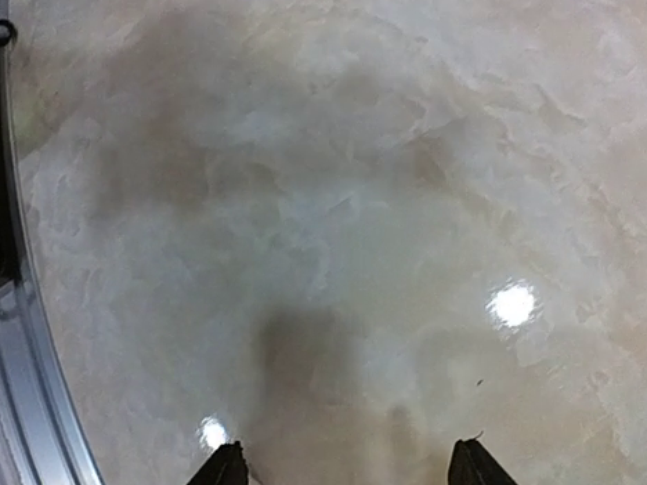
is point [4, 264] nearer to camera compared to point [373, 386]
Reply YES or NO.
Answer: NO
Determine whether point [68, 464] is positioned at a distance of less than 100 mm from the camera. Reply YES or NO.
Answer: NO
Compute the depth of point [373, 102] in camera coordinates. Measure in mm.
Answer: Maybe 198 mm.
